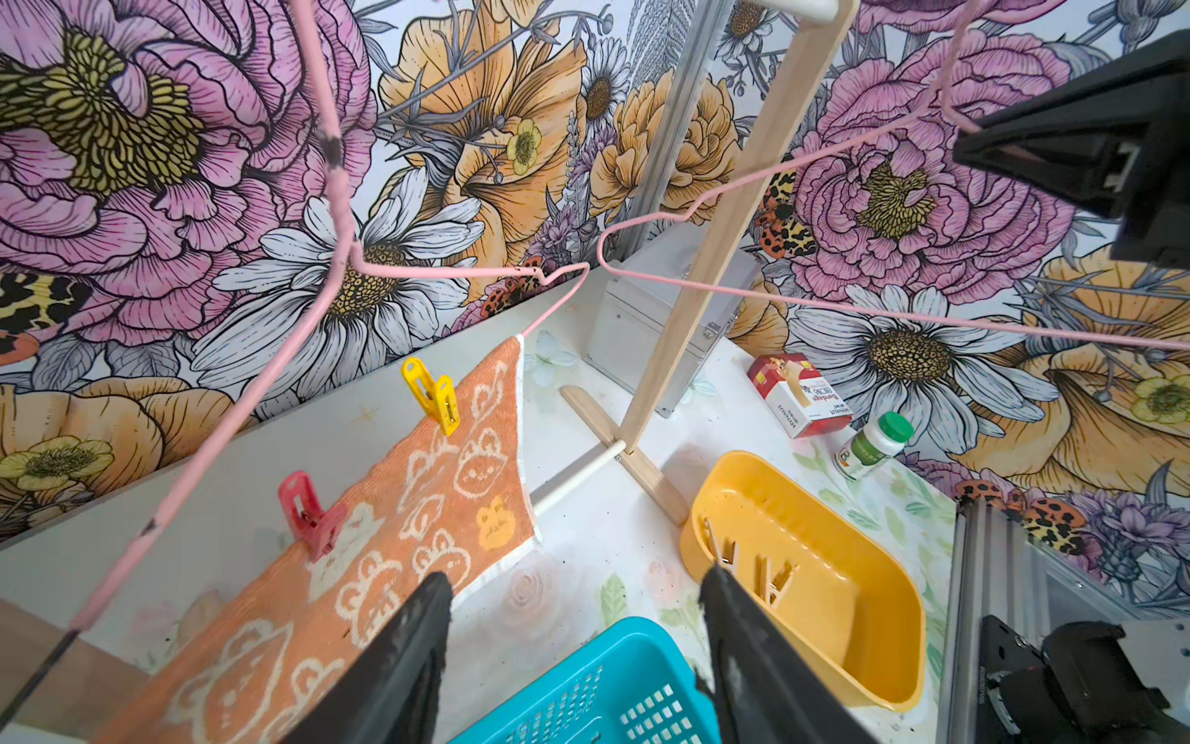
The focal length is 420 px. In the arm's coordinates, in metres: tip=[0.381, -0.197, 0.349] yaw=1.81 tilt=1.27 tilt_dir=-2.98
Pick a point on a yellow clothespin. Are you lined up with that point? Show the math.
Yellow clothespin: pixel (432, 394)
Going straight down, the gripper lands: below the image
Offset right in the image ≈ -0.063 m
Offset up in the image ≈ 0.119 m
Image right, in the arm's axes = (cos(yaw), sin(yaw)) = (cos(1.81), sin(1.81)) = (-0.237, 0.972)
Image up, in the arm's axes = (-sin(yaw), cos(yaw)) = (-0.972, -0.237)
Move = offset right × image right + offset up × image up = -0.063 × (-0.237, 0.972) + 0.119 × (-0.972, -0.237) = (-0.101, -0.089) m
Target = tip + move = (0.381, -0.197) + (-0.101, -0.089) = (0.280, -0.286) m
Distance to move = √((-0.101)² + (-0.089)²) = 0.135 m
Lined up (within 0.02 m)? 0.135 ≥ 0.02, so no
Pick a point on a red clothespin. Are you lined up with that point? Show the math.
Red clothespin: pixel (308, 515)
Going straight down, the gripper lands: below the image
Offset right in the image ≈ -0.099 m
Offset up in the image ≈ 0.053 m
Image right, in the arm's axes = (cos(yaw), sin(yaw)) = (cos(1.81), sin(1.81)) = (-0.237, 0.972)
Image up, in the arm's axes = (-sin(yaw), cos(yaw)) = (-0.972, -0.237)
Move = offset right × image right + offset up × image up = -0.099 × (-0.237, 0.972) + 0.053 × (-0.972, -0.237) = (-0.028, -0.109) m
Target = tip + move = (0.381, -0.197) + (-0.028, -0.109) = (0.353, -0.306) m
Distance to move = √((-0.028)² + (-0.109)²) = 0.113 m
Lined up (within 0.02 m)? 0.113 ≥ 0.02, so no
